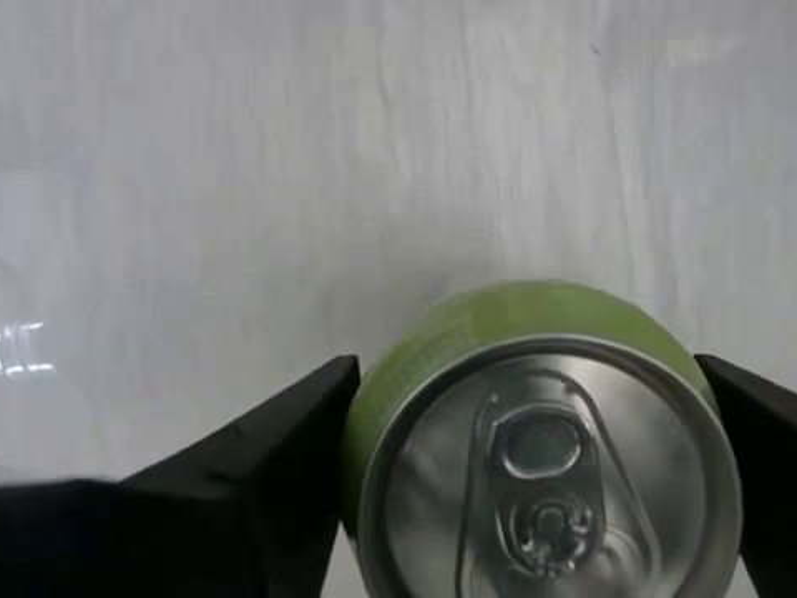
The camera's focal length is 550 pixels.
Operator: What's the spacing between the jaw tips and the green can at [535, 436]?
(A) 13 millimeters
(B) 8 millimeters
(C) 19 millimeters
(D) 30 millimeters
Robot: (D) 30 millimeters
